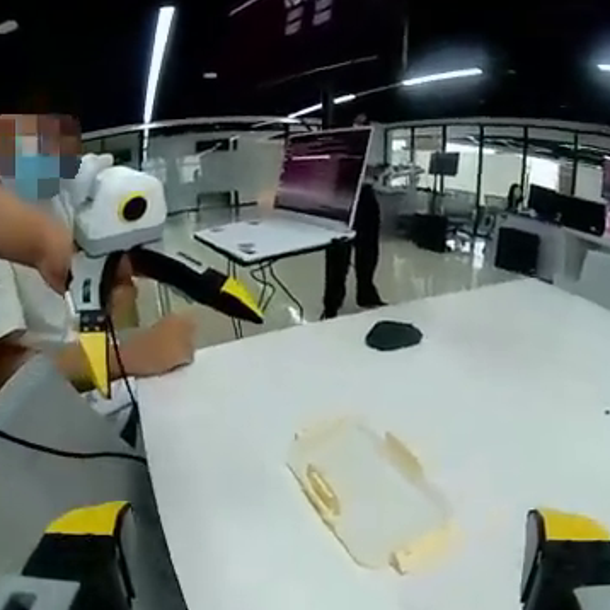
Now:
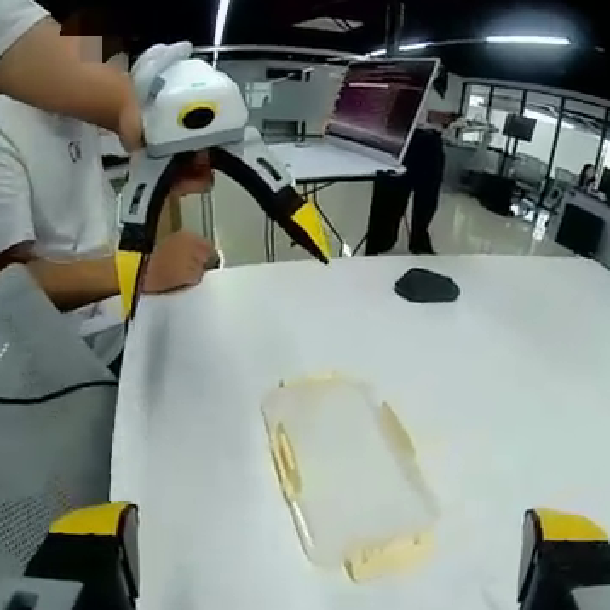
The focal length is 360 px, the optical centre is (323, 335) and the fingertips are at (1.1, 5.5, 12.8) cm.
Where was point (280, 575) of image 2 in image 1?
[340, 582]
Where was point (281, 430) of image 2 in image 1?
[312, 470]
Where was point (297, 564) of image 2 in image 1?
[349, 570]
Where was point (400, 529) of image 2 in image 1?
[426, 528]
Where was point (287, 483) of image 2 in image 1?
[325, 510]
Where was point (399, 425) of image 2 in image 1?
[404, 449]
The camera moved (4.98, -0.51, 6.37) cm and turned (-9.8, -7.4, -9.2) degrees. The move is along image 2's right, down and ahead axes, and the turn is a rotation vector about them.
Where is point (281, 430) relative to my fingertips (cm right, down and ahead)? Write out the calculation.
Same point in image 1: (312, 470)
Lens distortion: small
Without the rotation = (312, 470) rotated by (9.8, 7.4, 9.2) degrees = (342, 404)
Shift in x = 342 - 281 = 61 px
Pixels from centre = 342 - 323 = 19 px
Depth = (focal length * move right - pixels from centre * move ahead) / shift = (360 * 4.98 - 19 * 6.37) / 61 = (1792.8 - 121.03) / 61 = 1671.77 / 61 = 27.4 cm
Right of the camera ≈ -3.3 cm
Down from the camera ≈ 7.4 cm
From the fingertips = (right, down, depth) - fingertips = (-3.3, 7.4, 27.4) - (1.1, 5.5, 12.8) = (-4.4, 1.9, 14.6) cm
If I closed now, would that point be between the fingertips? no
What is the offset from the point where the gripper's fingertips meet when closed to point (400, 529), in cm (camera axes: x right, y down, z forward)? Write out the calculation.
Same point in image 1: (426, 528)
Lens distortion: too large to triangulate
Depth by eye ≈ 24.2 cm
Right of the camera ≈ 5.9 cm
Down from the camera ≈ 14.8 cm
From the fingertips = (right, down, depth) - fingertips = (5.9, 14.8, 24.2) - (1.1, 5.5, 12.8) = (4.8, 9.3, 11.4) cm
If I closed now, would that point be between the fingertips? no
